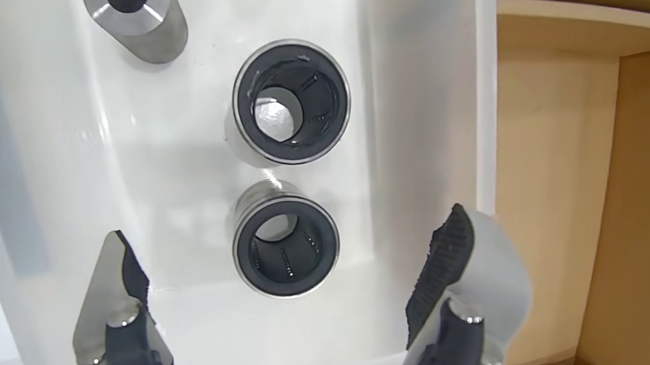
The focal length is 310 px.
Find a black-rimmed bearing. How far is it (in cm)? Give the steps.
Location: (302, 69)
Edge pixels: (291, 41), (291, 163)
Size in the image = 163 − 41 = 122 px
Physical size ≈ 5.1 cm
Depth = focal length × physical size ÷ size in the image = 310 × 5.1 ÷ 122 = 13.0 cm
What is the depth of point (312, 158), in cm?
14.1
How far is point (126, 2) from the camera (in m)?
0.134
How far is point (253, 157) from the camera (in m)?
0.205
